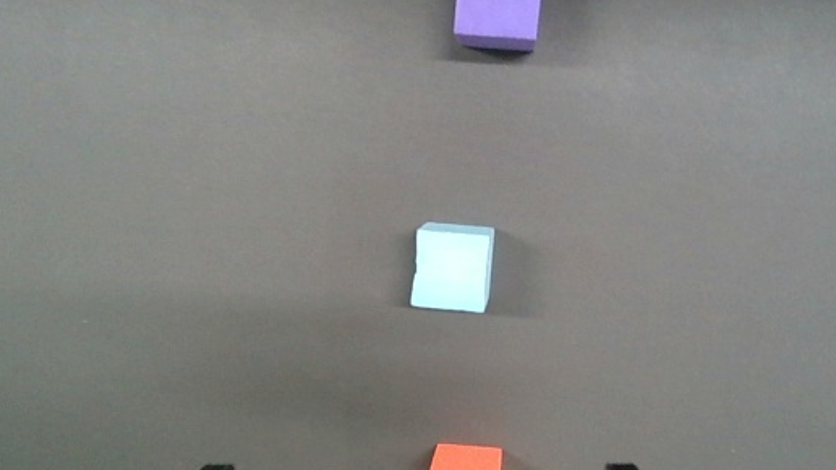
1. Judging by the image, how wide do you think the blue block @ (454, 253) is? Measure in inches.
2 inches
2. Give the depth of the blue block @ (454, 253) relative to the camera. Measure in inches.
19 inches
